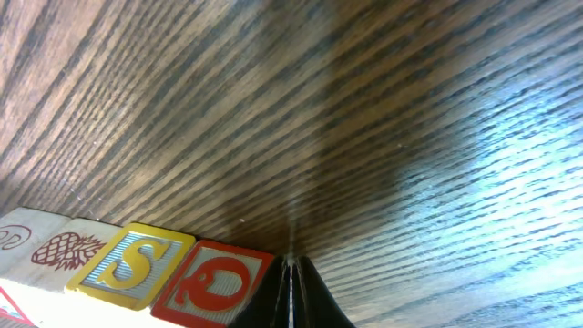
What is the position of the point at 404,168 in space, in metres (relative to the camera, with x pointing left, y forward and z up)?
(-0.028, 0.072, -0.001)

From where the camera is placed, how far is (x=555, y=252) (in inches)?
2.89

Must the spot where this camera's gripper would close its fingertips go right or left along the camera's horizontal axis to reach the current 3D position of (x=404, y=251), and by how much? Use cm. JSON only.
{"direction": "right", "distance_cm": 3.4}

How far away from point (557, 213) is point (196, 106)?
91 millimetres

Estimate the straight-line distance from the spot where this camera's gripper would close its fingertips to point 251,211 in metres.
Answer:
0.023

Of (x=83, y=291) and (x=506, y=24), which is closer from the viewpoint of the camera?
(x=506, y=24)

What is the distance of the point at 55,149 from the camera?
10.2 cm

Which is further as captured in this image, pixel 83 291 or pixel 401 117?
pixel 83 291

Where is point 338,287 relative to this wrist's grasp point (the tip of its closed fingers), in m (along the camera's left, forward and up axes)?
(-0.017, 0.007, -0.008)

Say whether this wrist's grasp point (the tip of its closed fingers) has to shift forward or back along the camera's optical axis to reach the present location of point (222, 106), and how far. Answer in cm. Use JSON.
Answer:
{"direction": "back", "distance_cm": 1.9}

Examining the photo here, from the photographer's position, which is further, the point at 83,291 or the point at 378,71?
the point at 83,291

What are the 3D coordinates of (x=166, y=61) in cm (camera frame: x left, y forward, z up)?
(3.0, 7.3, 2.5)

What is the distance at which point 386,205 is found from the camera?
0.079 m

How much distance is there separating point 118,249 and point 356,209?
0.269 feet

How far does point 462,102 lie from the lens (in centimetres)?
6.1

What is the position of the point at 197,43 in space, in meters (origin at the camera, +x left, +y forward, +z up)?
(0.021, 0.069, 0.028)

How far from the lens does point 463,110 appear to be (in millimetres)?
61

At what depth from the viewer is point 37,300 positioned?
0.099m

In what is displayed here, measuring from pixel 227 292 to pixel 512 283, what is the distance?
0.267ft

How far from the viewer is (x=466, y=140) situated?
0.212ft

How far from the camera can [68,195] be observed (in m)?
0.115

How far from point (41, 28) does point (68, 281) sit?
0.245 feet

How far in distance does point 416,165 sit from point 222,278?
0.217 feet

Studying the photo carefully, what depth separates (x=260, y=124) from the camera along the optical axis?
0.076m

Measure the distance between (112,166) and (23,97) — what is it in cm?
3.3
